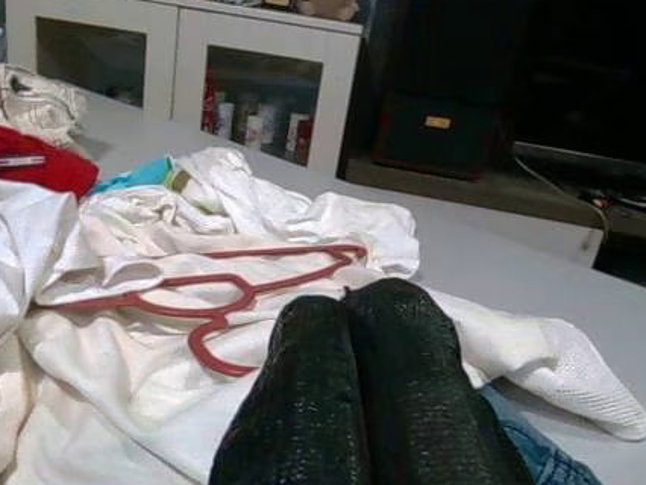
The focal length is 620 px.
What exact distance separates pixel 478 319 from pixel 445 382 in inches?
13.26

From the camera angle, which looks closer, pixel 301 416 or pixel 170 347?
pixel 301 416

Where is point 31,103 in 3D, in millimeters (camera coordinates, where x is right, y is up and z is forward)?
(-325, 155, 666)

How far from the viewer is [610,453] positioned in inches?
14.28

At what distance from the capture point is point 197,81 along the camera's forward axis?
134.6cm

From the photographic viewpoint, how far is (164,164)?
61.7 cm

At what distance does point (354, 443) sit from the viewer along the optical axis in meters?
0.063

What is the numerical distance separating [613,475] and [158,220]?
0.400m

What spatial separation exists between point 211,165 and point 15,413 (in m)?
0.352

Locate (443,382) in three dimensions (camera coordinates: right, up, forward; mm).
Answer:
(14, -16, 71)

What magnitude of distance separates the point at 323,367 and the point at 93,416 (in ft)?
0.747

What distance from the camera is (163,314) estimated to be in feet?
1.214

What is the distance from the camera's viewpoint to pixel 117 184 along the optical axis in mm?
616

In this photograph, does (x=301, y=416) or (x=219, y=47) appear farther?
(x=219, y=47)

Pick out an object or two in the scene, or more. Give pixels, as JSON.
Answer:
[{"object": "red hanger", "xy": [208, 297]}]

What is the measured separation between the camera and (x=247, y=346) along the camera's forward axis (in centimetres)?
32.9

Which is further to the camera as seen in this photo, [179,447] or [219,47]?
[219,47]

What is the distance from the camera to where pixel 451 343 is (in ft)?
0.282
